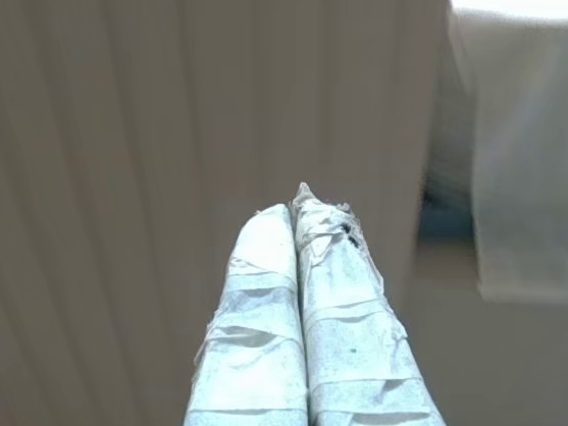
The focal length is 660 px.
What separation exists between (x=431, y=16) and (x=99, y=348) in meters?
0.42

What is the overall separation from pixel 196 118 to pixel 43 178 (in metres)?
0.13

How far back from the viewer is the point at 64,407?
0.69 metres

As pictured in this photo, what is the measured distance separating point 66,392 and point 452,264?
0.42 meters

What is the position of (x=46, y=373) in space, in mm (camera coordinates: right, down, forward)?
(-246, 167, 655)

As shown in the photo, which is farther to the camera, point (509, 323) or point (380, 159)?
point (509, 323)

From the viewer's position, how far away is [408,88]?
0.46 m

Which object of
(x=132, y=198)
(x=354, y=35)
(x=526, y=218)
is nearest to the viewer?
(x=354, y=35)

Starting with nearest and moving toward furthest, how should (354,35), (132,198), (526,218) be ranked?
(354,35) < (132,198) < (526,218)

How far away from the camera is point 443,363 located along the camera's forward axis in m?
0.67

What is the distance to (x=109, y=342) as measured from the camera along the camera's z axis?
2.049ft

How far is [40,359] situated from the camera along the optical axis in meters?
0.64

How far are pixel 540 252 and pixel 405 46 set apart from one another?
0.27 metres

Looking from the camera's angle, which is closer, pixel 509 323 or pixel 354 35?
pixel 354 35

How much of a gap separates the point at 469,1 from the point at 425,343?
0.32 m

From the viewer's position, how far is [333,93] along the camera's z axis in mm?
464

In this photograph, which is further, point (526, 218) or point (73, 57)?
point (526, 218)

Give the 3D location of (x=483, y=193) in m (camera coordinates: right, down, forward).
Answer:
(0.180, -0.016, 0.610)

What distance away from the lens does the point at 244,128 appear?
47.7cm

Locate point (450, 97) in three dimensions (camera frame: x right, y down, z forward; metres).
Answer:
(0.141, -0.098, 0.580)

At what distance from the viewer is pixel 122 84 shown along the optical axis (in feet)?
1.49

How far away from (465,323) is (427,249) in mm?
81

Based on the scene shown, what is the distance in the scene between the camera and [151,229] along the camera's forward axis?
0.54 metres
